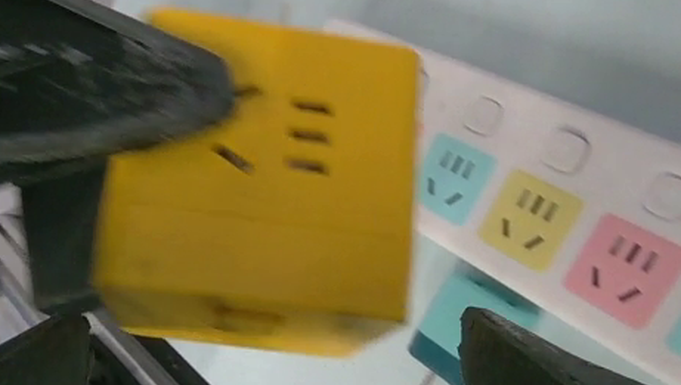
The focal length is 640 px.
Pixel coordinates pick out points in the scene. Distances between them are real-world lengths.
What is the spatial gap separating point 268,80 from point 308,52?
0.011 m

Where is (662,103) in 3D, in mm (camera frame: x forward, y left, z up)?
(280, -132, 36)

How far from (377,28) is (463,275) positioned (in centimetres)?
15.8

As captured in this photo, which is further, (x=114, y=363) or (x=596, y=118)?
(x=114, y=363)

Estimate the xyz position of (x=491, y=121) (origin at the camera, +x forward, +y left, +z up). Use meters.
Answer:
(0.290, -0.065, 0.030)

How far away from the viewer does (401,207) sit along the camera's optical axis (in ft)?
0.396

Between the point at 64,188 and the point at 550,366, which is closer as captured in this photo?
the point at 550,366

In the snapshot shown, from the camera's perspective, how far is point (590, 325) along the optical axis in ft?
0.824

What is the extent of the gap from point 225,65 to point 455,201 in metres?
0.193

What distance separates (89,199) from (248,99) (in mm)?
79

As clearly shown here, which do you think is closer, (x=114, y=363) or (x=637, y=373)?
(x=637, y=373)

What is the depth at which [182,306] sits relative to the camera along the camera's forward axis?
0.388 ft

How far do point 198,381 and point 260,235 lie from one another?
0.341 meters

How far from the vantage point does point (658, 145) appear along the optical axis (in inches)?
9.85

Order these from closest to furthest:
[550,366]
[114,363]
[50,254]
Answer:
[550,366], [50,254], [114,363]

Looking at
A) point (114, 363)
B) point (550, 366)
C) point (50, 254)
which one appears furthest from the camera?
point (114, 363)

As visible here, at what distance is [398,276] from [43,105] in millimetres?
72

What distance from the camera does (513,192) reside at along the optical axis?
27.9cm

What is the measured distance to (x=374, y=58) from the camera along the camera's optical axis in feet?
0.430

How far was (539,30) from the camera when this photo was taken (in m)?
0.318

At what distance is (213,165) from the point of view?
11.6 cm

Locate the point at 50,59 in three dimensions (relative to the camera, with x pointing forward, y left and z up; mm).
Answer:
(116, 54, 25)

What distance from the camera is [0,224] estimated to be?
62.6 cm
